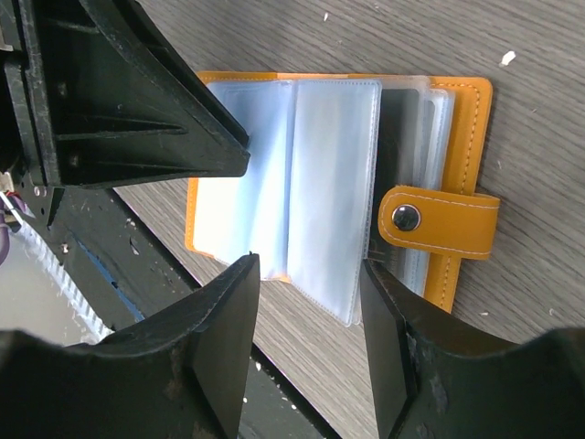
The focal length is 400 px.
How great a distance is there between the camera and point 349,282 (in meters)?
0.15

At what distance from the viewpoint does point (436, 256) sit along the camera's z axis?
147 millimetres

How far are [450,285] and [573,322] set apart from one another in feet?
0.14

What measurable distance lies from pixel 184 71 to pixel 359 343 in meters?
0.15

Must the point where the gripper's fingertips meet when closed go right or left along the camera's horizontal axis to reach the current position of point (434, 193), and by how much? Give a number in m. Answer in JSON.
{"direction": "right", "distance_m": 0.043}

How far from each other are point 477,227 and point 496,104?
46mm

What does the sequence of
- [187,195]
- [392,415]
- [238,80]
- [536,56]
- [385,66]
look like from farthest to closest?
[187,195]
[238,80]
[385,66]
[536,56]
[392,415]

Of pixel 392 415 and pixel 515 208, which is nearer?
pixel 392 415

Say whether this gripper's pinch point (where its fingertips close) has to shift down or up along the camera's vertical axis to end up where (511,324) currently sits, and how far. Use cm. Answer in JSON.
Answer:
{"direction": "down", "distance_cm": 2.3}

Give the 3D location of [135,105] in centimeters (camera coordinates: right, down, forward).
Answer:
(-6.1, -4.5, 15.8)

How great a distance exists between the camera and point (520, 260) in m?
0.14

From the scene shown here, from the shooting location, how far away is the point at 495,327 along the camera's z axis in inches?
5.96

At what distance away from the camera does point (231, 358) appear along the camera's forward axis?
4.12 inches

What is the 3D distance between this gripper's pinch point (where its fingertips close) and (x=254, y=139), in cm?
7.6

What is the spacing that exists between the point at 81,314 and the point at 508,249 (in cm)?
34.6

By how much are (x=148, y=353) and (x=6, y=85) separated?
0.13 meters

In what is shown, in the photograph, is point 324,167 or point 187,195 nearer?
point 324,167

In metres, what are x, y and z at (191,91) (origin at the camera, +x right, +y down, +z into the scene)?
(-0.045, -0.057, 0.178)

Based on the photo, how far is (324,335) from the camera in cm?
20.4

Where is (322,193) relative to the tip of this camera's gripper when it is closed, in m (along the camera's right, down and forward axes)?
(0.007, -0.028, 0.012)

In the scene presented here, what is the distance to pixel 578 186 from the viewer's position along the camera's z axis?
129 mm

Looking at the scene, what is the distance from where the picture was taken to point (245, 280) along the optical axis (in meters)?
0.12

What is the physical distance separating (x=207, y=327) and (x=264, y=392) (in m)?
0.17

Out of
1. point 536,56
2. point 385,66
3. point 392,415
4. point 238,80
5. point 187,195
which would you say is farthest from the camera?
point 187,195

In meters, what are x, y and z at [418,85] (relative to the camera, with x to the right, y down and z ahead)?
(0.046, -0.049, 0.142)

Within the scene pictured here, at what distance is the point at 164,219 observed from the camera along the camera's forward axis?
0.27 metres

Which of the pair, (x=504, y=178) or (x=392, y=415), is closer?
(x=392, y=415)
